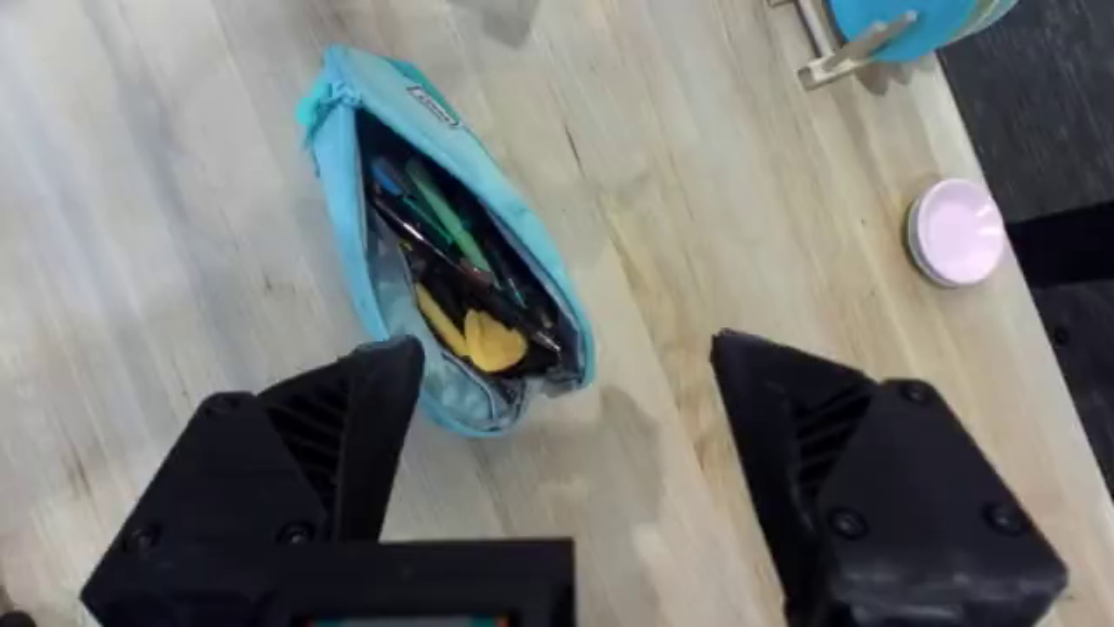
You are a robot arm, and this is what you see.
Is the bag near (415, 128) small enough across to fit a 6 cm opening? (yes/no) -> No.
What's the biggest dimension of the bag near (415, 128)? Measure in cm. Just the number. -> 21.9
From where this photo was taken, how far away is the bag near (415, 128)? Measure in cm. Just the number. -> 31.2
